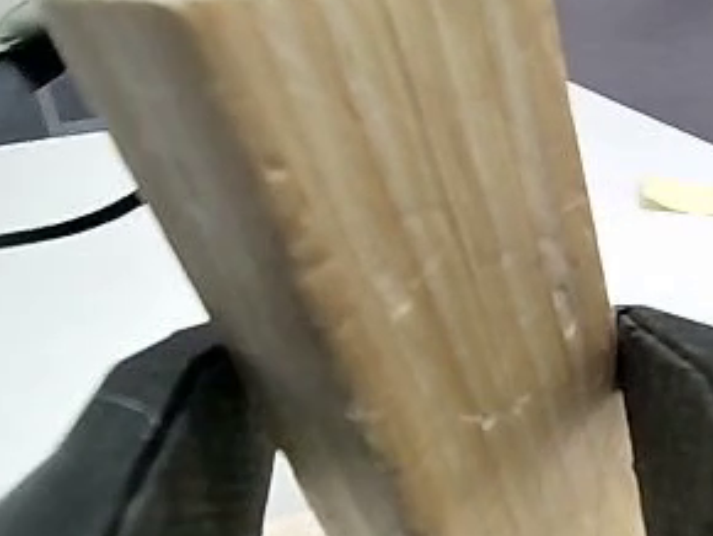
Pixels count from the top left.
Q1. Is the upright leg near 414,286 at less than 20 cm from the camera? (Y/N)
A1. Y

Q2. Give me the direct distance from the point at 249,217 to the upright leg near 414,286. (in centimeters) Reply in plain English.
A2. Roughly 1.6 cm in a straight line.

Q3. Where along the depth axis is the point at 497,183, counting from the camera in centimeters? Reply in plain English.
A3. 7.6 cm.

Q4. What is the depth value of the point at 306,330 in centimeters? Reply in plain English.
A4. That's 6.8 cm.

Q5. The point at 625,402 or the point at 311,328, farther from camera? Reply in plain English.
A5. That's the point at 625,402.

